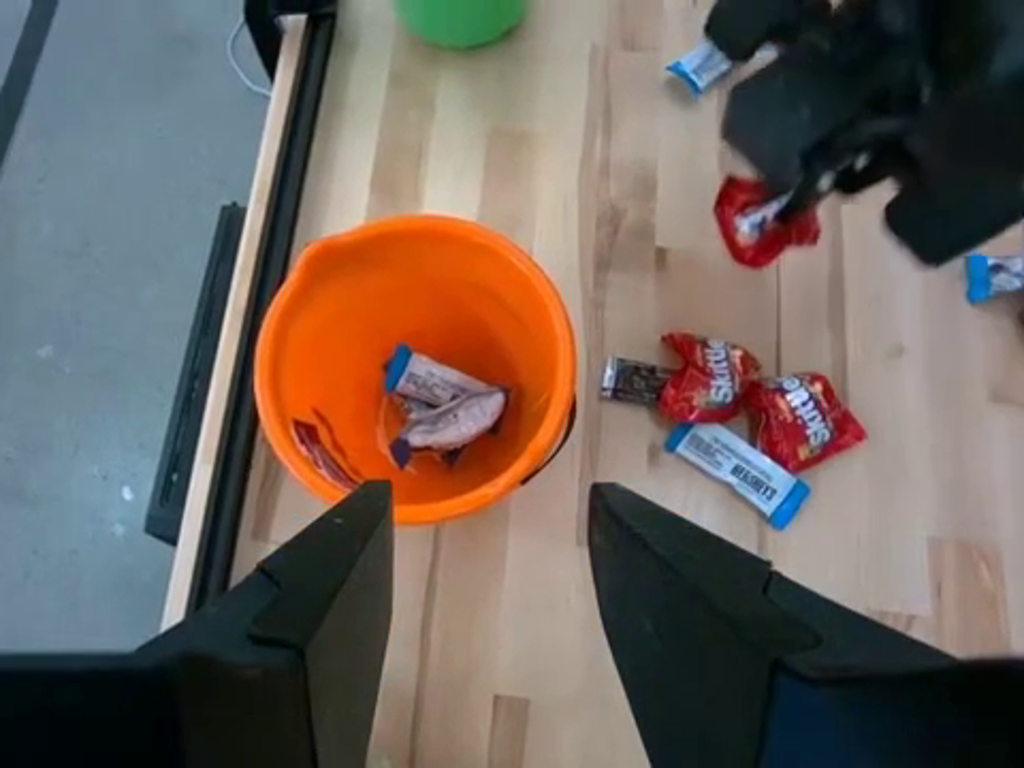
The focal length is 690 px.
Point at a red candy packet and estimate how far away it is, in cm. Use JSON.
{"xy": [805, 427], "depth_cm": 44.0}
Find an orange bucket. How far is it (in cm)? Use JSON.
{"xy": [417, 280], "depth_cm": 41.1}
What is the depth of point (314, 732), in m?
0.06
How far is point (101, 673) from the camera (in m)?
0.04
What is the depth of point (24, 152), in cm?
161.1
